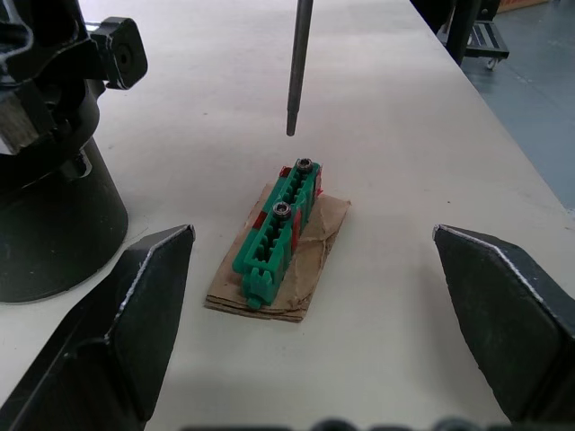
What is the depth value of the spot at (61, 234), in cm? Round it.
9 cm
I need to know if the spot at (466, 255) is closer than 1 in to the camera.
no
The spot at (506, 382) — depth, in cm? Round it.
7 cm
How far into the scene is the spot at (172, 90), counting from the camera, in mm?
181 mm
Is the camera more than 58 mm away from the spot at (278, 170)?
yes
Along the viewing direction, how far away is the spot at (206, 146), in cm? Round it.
15 cm
